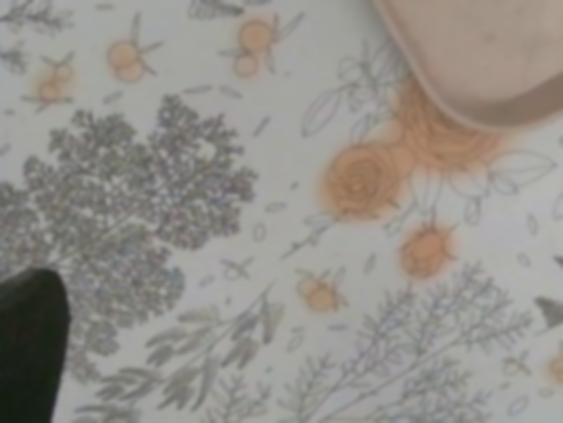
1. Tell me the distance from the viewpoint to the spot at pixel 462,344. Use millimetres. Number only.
346
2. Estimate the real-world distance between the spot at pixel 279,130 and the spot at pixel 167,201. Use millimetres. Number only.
51
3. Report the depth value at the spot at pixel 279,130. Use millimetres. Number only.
313
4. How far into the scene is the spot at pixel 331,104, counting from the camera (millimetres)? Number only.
309
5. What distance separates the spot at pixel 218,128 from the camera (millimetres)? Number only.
313
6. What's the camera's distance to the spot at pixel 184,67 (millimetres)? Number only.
305
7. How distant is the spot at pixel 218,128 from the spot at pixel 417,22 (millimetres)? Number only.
82
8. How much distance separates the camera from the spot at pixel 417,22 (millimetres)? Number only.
295
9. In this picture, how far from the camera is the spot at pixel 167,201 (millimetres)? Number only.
324
